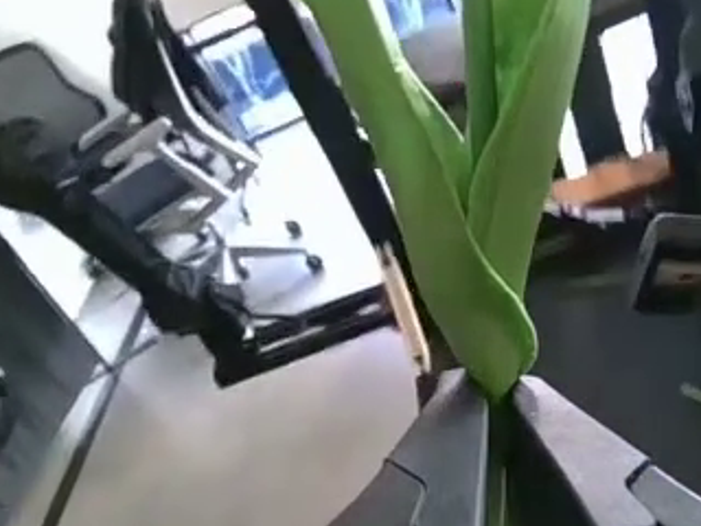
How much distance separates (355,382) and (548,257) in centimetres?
150.1

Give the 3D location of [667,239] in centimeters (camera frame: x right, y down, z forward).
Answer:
(14.4, -1.1, 30.9)

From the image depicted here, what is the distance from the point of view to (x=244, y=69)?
3.459 metres

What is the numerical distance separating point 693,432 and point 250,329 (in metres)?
0.564

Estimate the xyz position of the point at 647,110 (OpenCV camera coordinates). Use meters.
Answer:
(0.324, -0.167, 0.748)

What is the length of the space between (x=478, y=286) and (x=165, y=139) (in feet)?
8.610

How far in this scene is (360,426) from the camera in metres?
2.084

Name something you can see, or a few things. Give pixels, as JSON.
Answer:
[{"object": "green stem", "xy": [483, 150]}]

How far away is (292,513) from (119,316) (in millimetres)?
1801

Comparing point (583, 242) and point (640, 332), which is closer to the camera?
point (640, 332)

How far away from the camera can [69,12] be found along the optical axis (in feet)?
11.732

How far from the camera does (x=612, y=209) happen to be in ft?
2.739

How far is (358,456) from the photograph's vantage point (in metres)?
1.986

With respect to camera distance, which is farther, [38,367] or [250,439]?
[38,367]

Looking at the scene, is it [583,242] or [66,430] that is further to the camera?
[66,430]

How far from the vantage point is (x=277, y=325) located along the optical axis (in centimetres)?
95.6

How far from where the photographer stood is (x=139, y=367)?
3.024 meters

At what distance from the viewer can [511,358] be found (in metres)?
0.102
